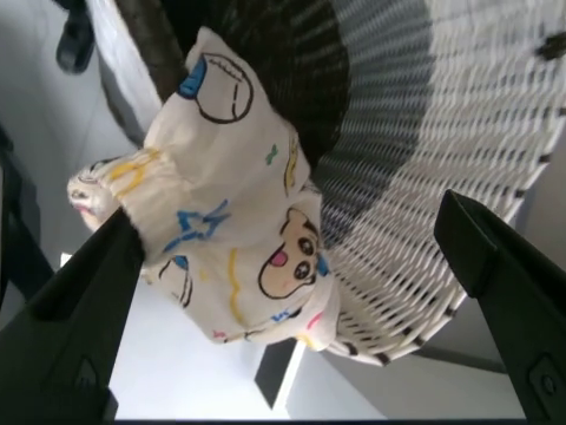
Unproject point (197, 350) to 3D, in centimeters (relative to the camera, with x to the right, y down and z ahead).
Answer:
(-15.4, 24.8, 68.0)

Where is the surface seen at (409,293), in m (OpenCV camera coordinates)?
(0.099, 0.063, 0.302)

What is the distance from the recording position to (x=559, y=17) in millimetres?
274

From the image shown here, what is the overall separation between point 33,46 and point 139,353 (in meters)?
0.497

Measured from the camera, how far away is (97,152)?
1.821 feet

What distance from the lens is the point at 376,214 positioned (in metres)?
0.380

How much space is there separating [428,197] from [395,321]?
11.9 cm

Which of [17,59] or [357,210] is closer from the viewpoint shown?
[357,210]

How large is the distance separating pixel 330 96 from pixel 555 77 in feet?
0.922

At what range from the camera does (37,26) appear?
50.0 cm

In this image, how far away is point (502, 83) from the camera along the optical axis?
0.316 meters

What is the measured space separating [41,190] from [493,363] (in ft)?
3.433

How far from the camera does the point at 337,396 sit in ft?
1.797

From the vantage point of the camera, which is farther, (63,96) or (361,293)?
(63,96)

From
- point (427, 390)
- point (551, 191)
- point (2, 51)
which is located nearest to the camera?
point (2, 51)

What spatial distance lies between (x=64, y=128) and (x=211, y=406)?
56.1 cm

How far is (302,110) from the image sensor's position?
0.539 m

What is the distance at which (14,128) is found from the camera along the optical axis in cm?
50.8

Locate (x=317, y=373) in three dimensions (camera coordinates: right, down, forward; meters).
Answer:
(0.054, 0.250, 0.594)

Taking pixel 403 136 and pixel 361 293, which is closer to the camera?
pixel 361 293

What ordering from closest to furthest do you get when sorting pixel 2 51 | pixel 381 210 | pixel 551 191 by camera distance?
pixel 381 210, pixel 2 51, pixel 551 191

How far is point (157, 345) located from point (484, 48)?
24.52 inches

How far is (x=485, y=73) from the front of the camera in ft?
1.088
